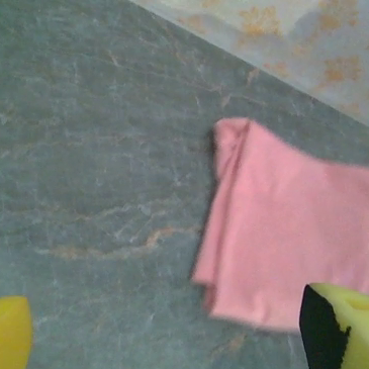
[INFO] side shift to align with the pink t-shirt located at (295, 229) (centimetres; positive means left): -12.6
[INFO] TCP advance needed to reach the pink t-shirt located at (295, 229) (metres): 0.248
